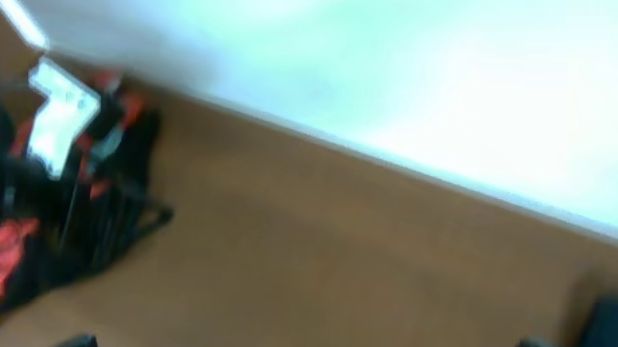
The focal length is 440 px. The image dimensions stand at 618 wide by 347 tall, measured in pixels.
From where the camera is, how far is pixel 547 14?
41.7 cm

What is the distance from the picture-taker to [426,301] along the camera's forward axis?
0.573 metres

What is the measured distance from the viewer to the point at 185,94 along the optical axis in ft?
2.819

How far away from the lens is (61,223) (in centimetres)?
34.8

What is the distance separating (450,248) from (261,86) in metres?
0.391

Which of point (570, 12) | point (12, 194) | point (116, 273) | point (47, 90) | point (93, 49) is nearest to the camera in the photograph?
point (12, 194)

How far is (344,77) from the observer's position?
618mm

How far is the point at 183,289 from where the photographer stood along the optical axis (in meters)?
0.621

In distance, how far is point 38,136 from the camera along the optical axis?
1.181ft

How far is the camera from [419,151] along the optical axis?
65.8 cm

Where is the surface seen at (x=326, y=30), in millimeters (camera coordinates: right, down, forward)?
(22, -182, 567)

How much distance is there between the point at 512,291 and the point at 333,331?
243 mm

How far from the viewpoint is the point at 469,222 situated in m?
0.634

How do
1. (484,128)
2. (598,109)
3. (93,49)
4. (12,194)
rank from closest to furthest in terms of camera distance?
(12,194) → (598,109) → (484,128) → (93,49)

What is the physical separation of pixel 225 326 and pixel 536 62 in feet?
1.613

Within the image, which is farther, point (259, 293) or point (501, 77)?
point (259, 293)

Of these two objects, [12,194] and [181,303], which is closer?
[12,194]

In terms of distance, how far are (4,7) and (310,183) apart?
761 millimetres

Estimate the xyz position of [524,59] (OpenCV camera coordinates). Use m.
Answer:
(0.225, -0.118, 0.463)

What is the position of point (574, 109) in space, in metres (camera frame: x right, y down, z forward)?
(0.287, -0.069, 0.478)

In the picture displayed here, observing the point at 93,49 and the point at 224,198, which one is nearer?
the point at 224,198

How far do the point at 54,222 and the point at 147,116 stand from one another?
1.650 feet

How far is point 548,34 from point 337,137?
368 mm
